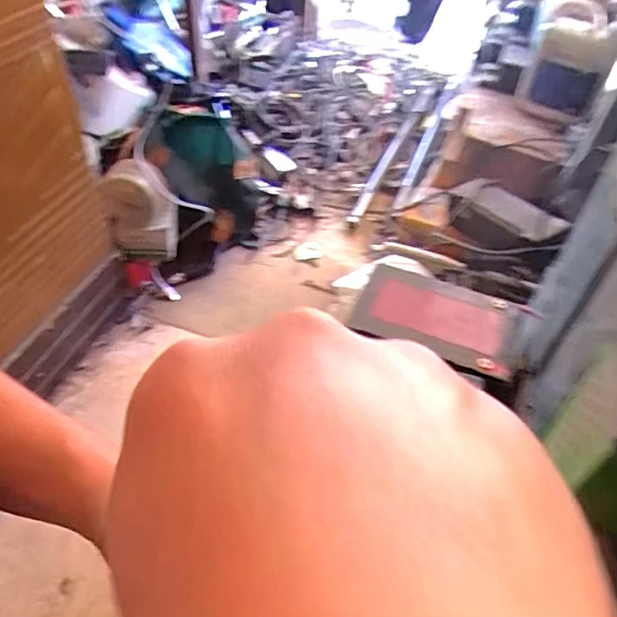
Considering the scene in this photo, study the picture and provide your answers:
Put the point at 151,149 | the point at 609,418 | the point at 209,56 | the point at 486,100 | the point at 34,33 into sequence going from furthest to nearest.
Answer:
1. the point at 209,56
2. the point at 486,100
3. the point at 151,149
4. the point at 34,33
5. the point at 609,418

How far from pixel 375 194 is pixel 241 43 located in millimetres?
395

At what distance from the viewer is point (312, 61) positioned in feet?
3.878

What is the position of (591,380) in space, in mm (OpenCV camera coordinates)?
(169, 43, 322)

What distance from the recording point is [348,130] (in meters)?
1.131

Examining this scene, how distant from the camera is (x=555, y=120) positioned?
0.795 metres

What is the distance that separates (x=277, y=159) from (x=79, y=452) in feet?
2.728

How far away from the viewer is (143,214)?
74.7 cm

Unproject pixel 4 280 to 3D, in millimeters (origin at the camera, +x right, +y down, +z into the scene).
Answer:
(-332, -31, 586)

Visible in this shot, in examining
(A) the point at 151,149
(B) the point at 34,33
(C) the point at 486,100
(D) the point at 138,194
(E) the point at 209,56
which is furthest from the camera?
(E) the point at 209,56

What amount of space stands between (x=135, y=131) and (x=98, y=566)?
1.969 feet

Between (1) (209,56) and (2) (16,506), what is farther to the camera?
(1) (209,56)

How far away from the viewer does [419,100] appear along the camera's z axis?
1221 mm

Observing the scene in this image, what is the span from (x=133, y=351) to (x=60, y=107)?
0.352m

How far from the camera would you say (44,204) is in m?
0.582

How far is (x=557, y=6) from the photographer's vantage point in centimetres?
76.3

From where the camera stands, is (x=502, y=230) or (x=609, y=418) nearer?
(x=609, y=418)

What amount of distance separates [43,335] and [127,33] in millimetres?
526

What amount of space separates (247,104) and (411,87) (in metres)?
0.425

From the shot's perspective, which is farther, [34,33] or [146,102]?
[146,102]

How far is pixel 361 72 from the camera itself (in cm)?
113.8

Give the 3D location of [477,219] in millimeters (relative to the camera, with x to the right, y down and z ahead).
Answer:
(247, -130, 788)

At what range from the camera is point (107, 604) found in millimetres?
552
